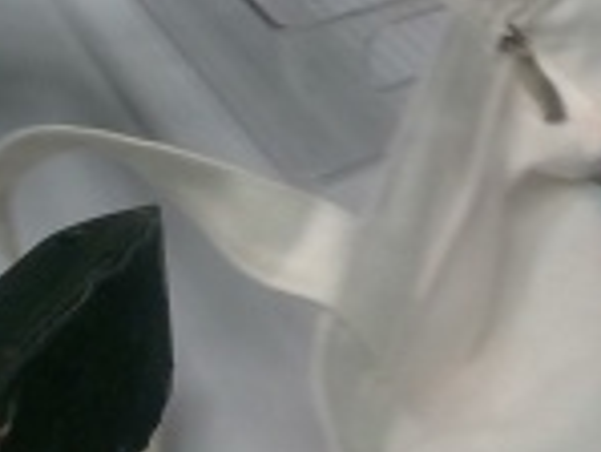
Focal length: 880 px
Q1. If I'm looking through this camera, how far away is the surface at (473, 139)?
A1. The camera is 242 mm from the surface at (473, 139).

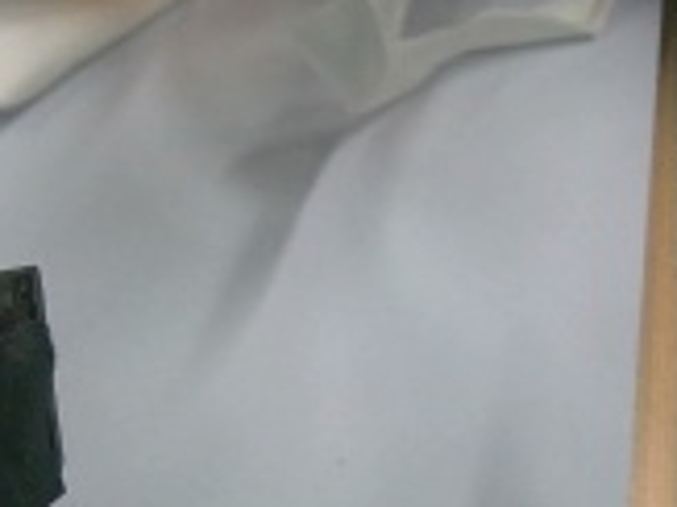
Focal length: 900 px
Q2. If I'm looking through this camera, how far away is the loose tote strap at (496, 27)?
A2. The camera is 282 mm from the loose tote strap at (496, 27).

